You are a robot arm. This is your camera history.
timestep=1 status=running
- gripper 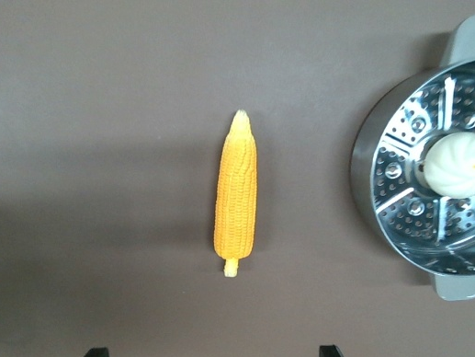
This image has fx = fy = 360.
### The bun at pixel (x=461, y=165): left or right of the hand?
Right

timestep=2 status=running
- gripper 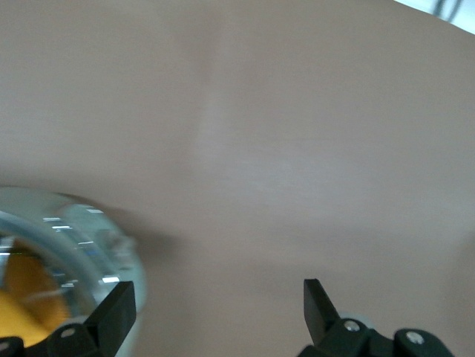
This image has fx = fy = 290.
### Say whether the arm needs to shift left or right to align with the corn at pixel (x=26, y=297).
Left

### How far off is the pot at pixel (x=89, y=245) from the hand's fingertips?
Around 137 mm

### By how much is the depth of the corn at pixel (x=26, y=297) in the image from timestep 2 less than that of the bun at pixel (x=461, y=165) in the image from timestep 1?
182 mm

